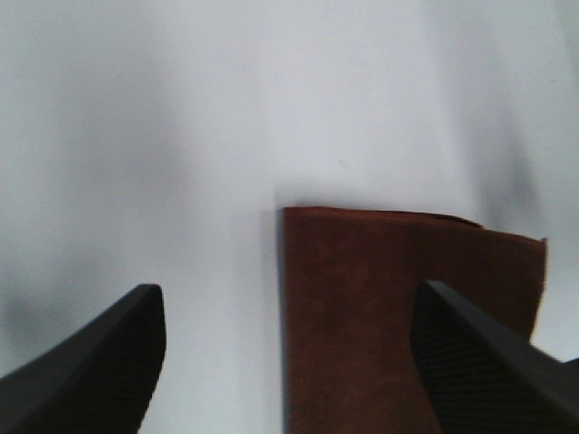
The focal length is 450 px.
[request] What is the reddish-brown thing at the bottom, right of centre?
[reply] A piece of cloth, perhaps a towel
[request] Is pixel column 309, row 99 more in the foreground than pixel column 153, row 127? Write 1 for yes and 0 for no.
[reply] 0
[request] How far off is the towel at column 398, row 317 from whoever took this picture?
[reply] It's roughly 29.3 centimeters from the lens.
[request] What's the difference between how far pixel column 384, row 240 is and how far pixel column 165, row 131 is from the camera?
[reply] Estimated 4.7 centimeters.
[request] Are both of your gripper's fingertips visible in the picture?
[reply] Yes, both dark fingertips are visible near the bottom.
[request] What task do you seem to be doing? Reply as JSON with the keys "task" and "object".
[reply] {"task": "probably grasping or folding a cloth on a pale surface", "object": "brown cloth"}
